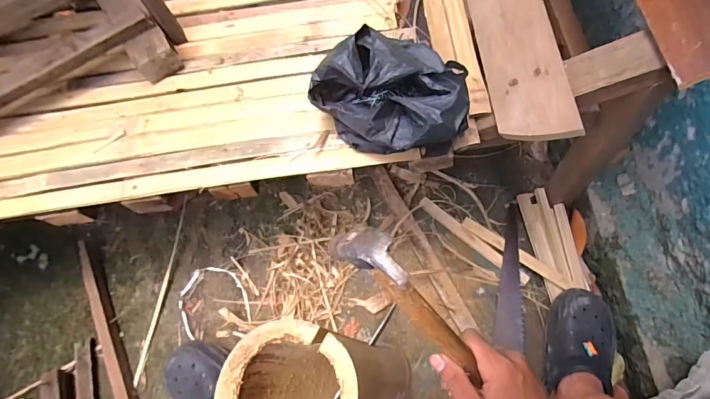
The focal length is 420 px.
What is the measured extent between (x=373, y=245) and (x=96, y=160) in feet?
1.82

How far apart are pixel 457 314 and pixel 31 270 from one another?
3.054 ft

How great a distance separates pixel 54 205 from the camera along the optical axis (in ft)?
2.21

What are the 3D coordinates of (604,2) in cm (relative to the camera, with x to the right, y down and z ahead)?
(48.5, -38.2, 78.0)

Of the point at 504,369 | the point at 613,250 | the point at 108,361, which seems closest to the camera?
the point at 504,369

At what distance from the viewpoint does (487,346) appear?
1.197ft

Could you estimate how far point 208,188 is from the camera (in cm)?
63.0

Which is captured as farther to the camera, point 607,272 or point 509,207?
point 509,207

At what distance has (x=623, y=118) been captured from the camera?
1.842 feet

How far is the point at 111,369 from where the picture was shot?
0.85m

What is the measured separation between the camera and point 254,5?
2.522 ft

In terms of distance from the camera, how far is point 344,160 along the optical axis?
1.999 feet

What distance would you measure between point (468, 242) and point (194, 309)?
0.59 m

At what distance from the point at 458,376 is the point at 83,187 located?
0.61m

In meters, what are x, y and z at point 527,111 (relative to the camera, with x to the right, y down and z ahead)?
(0.229, -0.115, 0.536)

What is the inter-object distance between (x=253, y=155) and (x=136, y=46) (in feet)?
0.86

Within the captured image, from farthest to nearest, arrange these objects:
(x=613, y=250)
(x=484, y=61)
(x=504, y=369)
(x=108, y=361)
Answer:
(x=108, y=361)
(x=613, y=250)
(x=484, y=61)
(x=504, y=369)

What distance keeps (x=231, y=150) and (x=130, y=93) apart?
210 millimetres

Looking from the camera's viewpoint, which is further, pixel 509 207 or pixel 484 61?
pixel 509 207

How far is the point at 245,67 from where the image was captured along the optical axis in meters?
0.70

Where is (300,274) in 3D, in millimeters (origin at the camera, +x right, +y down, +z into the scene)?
(-107, 157, 881)

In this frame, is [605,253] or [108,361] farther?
[108,361]

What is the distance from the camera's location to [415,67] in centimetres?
53.7
